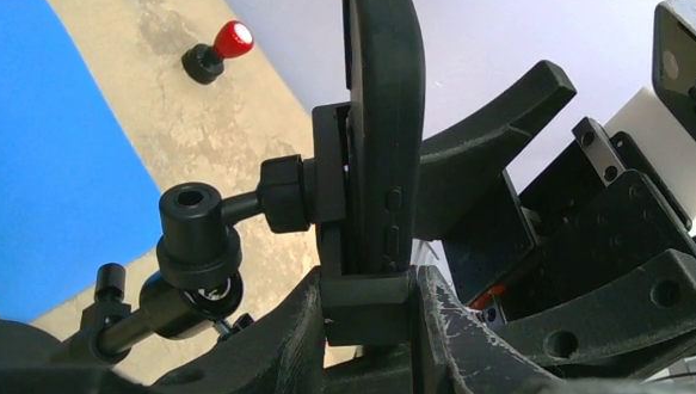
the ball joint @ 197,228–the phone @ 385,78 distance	9.2 cm
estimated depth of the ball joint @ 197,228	16.9 cm
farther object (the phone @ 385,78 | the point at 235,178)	The point at 235,178
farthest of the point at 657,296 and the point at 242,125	The point at 242,125
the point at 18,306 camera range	35.3 cm
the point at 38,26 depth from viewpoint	43.7 cm
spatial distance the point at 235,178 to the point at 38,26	21.7 cm
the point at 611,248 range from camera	15.5 cm
